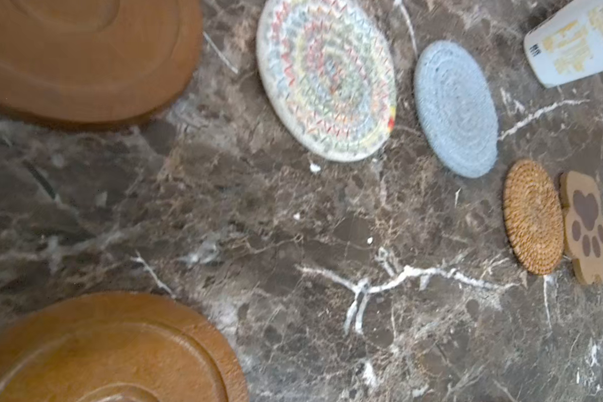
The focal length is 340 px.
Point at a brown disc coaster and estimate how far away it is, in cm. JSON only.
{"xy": [532, 208], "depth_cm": 33.0}
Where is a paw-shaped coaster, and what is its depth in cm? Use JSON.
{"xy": [587, 226], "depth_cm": 38.8}
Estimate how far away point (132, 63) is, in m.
0.147
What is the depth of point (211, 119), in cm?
17.3
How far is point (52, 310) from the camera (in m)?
0.122
